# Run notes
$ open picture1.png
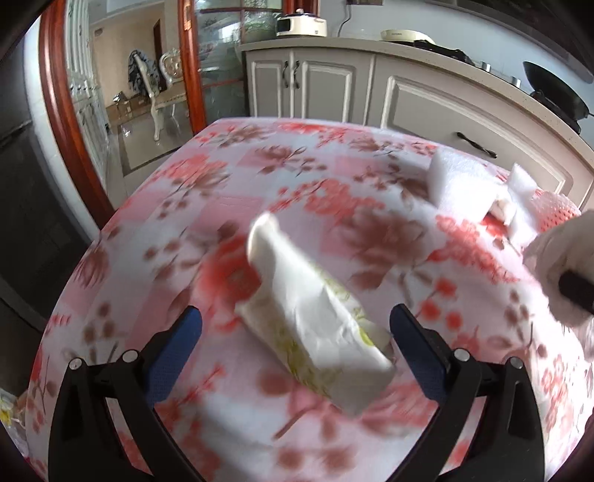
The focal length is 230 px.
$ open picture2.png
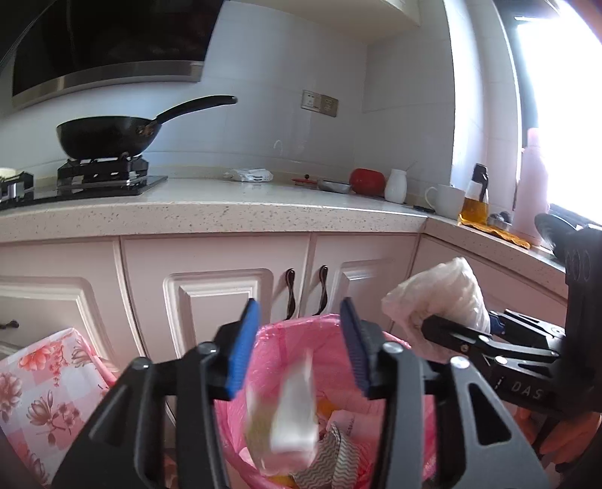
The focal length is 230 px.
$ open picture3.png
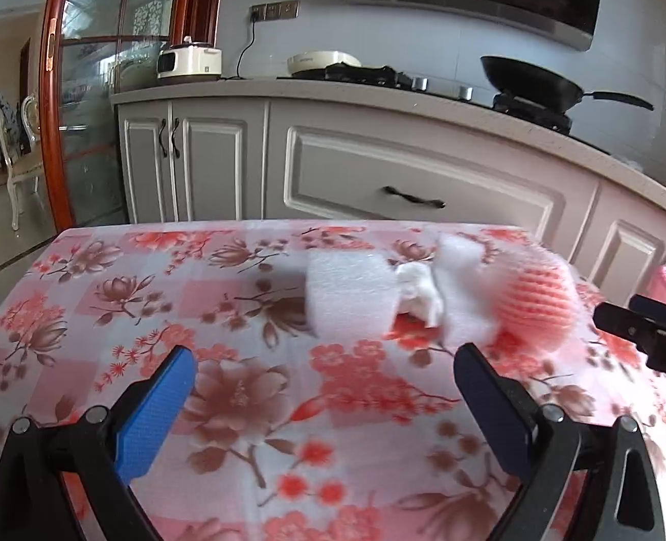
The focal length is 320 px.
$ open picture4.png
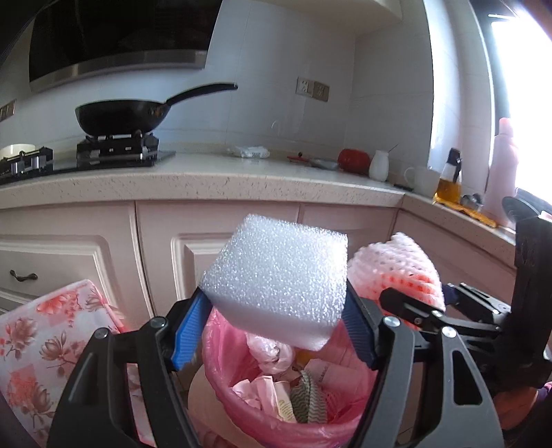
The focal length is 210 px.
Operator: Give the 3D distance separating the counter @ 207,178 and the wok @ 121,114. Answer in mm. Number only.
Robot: 341
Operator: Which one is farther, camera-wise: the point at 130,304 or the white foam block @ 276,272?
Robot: point at 130,304
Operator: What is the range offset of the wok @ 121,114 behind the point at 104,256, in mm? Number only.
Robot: 63
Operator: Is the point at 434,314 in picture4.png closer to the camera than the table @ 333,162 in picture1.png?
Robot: Yep.
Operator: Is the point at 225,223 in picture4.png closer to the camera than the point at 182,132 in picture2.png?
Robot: Yep.
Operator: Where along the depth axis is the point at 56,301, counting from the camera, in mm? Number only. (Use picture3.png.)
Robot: 226
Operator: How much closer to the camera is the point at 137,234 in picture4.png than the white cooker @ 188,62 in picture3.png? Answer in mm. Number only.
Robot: 628
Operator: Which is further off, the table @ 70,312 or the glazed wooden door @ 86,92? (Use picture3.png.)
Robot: glazed wooden door
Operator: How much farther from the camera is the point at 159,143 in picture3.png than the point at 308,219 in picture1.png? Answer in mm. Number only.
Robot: 672
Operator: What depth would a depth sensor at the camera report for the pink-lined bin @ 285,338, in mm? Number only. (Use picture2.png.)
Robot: 274
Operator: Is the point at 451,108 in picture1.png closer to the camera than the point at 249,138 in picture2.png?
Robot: Yep.
